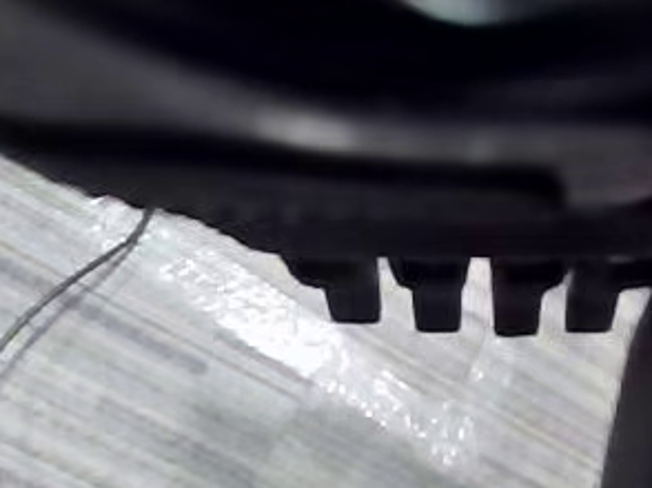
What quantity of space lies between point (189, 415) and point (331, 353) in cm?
13.5

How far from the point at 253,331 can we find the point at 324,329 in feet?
0.211

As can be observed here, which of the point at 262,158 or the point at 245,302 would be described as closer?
the point at 262,158

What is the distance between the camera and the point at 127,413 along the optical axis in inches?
23.27

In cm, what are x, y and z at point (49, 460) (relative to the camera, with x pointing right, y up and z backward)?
(-21.5, -17.5, -56.9)

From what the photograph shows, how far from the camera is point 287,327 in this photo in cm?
64.1

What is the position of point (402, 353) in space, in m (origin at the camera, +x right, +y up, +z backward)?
(0.073, -0.109, -0.652)

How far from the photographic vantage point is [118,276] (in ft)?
2.071

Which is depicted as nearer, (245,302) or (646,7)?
(646,7)

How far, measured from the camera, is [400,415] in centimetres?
62.9

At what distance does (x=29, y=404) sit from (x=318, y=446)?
0.748 ft

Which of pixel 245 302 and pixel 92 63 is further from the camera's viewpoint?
pixel 245 302

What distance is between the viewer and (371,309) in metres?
0.118

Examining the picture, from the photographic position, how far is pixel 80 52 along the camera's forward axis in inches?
2.18

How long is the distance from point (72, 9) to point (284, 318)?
0.598 m

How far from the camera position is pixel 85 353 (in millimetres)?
603

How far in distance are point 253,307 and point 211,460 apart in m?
0.143

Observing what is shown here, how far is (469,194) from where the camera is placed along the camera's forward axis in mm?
61

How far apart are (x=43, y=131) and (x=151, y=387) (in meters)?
0.570

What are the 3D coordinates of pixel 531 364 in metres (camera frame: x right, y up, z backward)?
(0.216, -0.127, -0.674)

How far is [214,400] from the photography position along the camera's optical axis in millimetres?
606
